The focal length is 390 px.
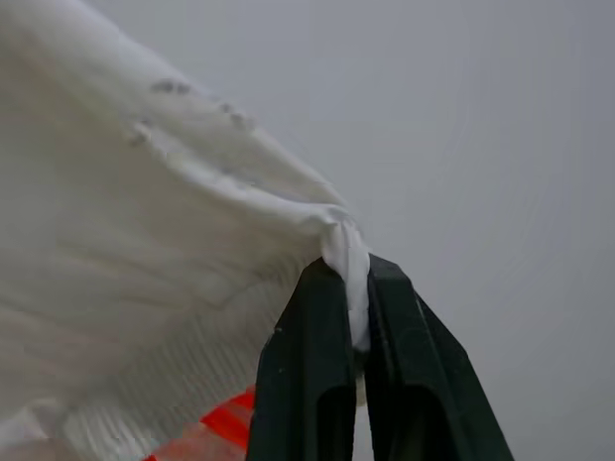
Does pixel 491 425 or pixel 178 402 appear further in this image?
pixel 178 402

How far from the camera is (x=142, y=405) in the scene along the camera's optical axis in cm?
10.7

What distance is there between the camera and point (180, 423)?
103 mm

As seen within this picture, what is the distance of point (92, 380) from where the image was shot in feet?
0.38

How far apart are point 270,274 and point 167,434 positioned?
5.2 cm

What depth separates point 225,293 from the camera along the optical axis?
0.356 ft

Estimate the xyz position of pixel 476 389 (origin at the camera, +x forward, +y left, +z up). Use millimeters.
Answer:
(68, -29, -28)

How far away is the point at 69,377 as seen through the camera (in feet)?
0.38

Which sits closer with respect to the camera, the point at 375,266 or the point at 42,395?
the point at 375,266

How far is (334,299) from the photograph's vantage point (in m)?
0.07

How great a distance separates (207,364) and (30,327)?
5.7 centimetres

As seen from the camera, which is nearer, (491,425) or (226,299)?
(491,425)

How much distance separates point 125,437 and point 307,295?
76mm

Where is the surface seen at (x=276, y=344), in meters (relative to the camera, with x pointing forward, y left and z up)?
(0.066, 0.005, -0.019)

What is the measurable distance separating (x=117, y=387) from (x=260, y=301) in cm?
5.2

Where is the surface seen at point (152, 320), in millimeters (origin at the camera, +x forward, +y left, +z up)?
(112, 44, -26)

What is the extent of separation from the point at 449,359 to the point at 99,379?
0.10 m

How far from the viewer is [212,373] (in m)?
0.10

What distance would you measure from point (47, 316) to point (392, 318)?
0.10 metres

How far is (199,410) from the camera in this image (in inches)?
4.03

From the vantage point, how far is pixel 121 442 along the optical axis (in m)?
0.11
